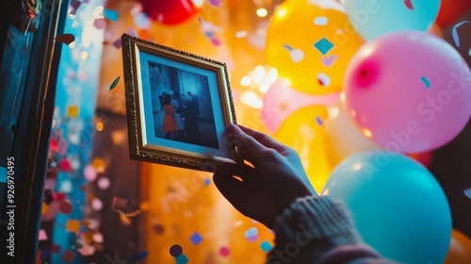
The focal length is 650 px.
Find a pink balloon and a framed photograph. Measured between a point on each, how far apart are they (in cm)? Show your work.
Pink balloon: pixel (289, 103), depth ≈ 153.3 cm
Framed photograph: pixel (178, 107), depth ≈ 95.2 cm
Difference across the image ≈ 21.3 cm
Depth difference = 153.3 - 95.2 = 58.1 cm
Total distance = sqrt(difference across the image^2 + depth difference^2) = sqrt(21.3^2 + 58.1^2) = 61.9 cm
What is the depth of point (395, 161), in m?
1.270
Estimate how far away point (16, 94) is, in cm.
82.6
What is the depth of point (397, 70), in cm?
126.3
